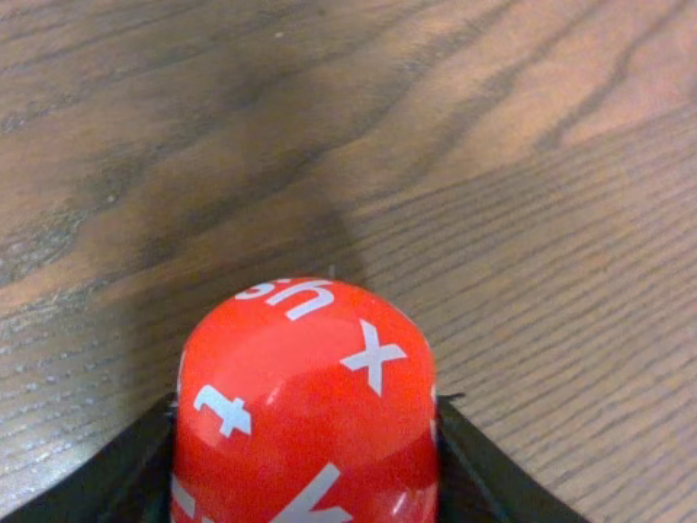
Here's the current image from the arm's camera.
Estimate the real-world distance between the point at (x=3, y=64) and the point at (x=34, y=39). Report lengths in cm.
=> 1.1 cm
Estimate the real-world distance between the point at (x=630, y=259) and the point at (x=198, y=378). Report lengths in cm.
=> 14.6 cm
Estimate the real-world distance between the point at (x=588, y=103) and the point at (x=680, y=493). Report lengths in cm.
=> 12.8 cm
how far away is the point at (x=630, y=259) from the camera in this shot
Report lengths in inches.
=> 6.4 in
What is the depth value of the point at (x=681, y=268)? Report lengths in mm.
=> 168 mm
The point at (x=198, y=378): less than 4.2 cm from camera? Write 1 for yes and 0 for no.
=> 0
